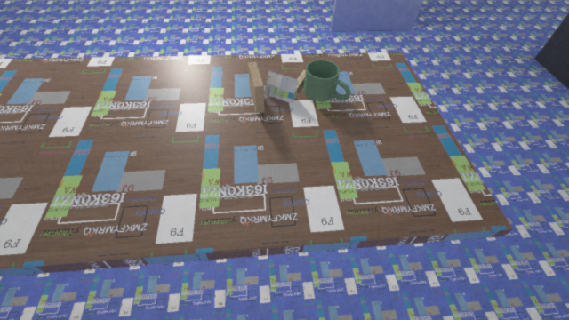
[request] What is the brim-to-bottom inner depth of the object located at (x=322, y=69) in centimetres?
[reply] 5.2
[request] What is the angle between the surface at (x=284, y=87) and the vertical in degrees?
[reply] 26
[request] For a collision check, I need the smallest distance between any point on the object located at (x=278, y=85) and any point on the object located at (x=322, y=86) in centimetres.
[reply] 2.2
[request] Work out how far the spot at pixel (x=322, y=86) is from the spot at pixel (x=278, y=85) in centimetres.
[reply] 9.3
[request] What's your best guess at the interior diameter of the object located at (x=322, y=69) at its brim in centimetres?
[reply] 6.6
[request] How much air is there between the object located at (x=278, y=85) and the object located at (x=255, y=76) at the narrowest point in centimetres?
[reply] 1.1
